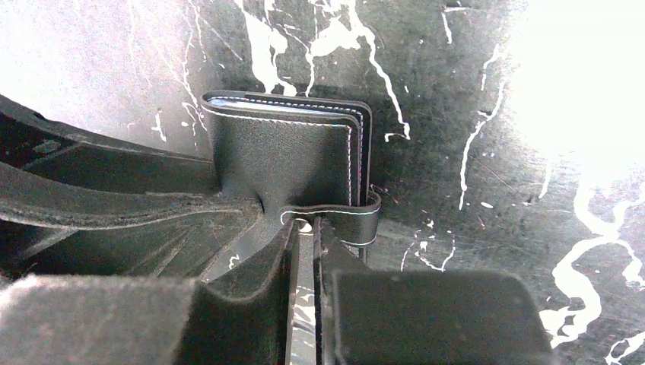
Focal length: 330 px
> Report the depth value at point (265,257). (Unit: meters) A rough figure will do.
Roughly 0.10 m.
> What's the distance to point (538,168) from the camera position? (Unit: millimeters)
Roughly 120 mm.
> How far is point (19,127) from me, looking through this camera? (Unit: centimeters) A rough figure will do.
Roughly 11 cm.
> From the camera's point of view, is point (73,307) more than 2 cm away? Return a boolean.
True
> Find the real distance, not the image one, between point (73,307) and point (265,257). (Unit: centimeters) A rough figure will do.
Roughly 7 cm.
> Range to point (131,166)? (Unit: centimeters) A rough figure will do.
Roughly 14 cm.
